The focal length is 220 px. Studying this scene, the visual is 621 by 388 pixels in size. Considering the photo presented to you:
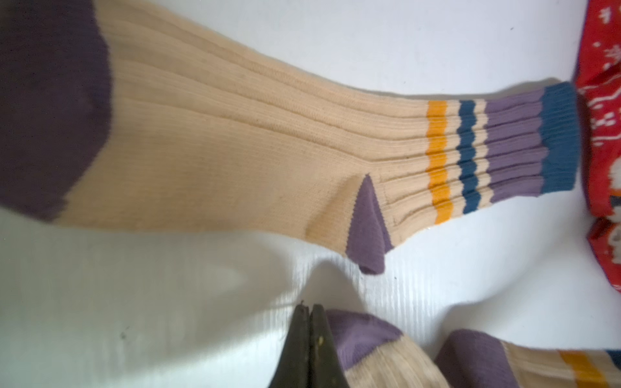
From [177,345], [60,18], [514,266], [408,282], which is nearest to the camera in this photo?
[60,18]

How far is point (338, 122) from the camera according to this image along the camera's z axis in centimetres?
10.7

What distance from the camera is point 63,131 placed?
2.89 inches

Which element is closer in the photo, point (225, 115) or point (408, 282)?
point (225, 115)

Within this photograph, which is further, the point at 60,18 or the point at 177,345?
the point at 177,345

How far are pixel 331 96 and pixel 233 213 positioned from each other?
6.9 cm

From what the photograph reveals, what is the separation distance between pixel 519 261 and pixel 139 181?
0.779 feet

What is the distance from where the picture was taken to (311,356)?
0.067m

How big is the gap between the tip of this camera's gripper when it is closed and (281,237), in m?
0.034

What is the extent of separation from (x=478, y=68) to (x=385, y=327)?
0.156 m

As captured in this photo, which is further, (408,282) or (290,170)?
(408,282)

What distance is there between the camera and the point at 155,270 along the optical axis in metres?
0.091

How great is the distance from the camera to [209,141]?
91 millimetres

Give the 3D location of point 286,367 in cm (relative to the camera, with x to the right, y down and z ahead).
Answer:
(-0.7, 4.7, 6.3)

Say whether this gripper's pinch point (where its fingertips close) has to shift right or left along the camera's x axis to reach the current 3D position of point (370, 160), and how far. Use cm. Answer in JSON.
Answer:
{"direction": "right", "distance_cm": 3.2}

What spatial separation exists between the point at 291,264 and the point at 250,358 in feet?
0.155

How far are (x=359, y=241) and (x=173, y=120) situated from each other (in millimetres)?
93

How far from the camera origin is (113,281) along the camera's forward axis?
0.087m

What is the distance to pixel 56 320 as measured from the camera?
82mm

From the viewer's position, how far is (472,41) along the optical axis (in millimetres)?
131

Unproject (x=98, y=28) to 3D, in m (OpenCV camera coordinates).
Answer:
(-0.074, -0.054, 0.076)

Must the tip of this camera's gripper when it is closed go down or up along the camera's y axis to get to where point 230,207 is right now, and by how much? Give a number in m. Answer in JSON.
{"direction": "up", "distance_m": 0.044}

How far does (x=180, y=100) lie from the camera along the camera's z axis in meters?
0.088

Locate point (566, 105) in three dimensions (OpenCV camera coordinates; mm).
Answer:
(175, -56, 148)

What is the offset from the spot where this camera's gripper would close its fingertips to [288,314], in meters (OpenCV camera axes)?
(-0.011, 0.008, 0.016)

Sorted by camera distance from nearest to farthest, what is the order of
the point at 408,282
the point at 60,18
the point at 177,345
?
the point at 60,18 → the point at 177,345 → the point at 408,282

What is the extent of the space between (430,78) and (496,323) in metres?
0.167
